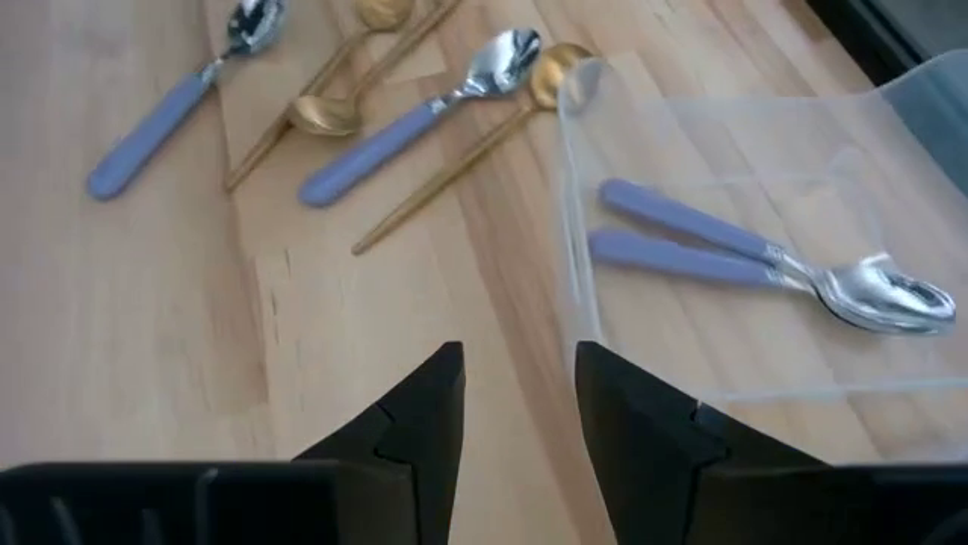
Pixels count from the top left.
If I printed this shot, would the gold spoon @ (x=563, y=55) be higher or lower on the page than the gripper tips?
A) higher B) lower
A
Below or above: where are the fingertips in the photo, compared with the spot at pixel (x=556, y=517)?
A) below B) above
B
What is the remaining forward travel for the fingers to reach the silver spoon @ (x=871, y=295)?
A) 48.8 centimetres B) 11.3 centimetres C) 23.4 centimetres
B
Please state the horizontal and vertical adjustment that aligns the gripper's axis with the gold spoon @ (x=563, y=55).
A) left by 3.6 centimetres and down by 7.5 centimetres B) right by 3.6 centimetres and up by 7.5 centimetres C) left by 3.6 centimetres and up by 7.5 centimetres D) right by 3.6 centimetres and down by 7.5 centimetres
B
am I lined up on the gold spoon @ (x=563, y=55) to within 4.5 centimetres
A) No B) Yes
A
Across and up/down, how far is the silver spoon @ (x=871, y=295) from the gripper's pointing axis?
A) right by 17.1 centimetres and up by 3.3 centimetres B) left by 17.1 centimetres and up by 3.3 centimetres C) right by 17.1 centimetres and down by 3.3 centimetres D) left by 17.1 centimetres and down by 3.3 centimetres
C
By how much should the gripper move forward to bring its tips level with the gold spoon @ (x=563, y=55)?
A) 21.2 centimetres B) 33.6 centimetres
A
